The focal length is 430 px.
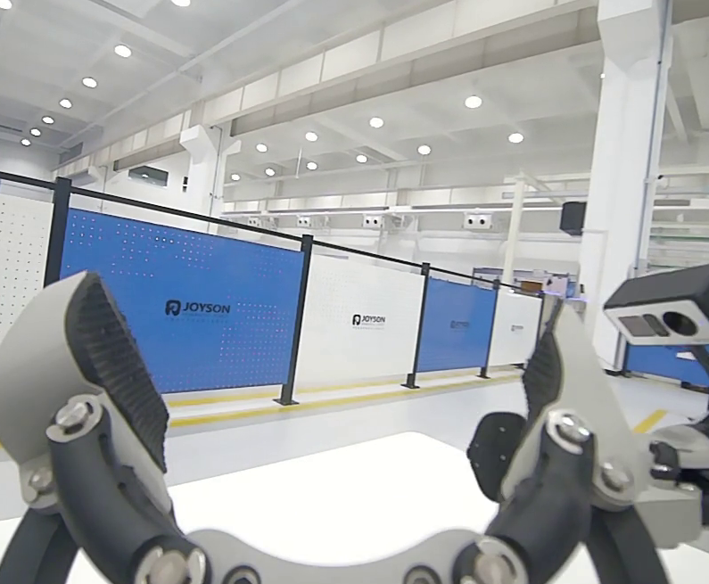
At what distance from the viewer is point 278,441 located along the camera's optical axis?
222.3cm

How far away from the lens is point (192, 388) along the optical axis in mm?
2428

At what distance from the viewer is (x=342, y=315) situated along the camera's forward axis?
324.8 cm

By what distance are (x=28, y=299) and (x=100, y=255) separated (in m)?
0.35

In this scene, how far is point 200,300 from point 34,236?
853mm

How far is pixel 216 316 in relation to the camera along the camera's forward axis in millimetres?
2489

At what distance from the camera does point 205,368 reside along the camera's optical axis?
2.48 m

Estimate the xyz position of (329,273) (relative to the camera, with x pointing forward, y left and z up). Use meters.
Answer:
(3.099, 0.183, 0.136)

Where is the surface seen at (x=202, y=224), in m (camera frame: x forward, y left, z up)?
(2.502, 0.899, 0.401)

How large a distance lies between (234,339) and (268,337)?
256 millimetres

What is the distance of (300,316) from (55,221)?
154.2 cm

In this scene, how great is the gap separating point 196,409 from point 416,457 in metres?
2.00

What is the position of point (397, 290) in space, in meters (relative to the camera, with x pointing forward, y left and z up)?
(3.676, -0.364, 0.016)

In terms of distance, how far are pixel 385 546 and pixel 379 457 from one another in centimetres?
24.2

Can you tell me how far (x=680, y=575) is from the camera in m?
0.52

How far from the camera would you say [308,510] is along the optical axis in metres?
0.56

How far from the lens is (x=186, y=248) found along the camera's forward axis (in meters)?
2.31

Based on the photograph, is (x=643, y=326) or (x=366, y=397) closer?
(x=643, y=326)

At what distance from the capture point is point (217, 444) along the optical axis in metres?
2.08

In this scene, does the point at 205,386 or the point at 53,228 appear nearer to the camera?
the point at 53,228

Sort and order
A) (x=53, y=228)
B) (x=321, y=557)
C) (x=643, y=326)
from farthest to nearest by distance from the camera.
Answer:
1. (x=53, y=228)
2. (x=321, y=557)
3. (x=643, y=326)

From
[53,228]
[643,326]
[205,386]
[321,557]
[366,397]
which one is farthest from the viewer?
[366,397]
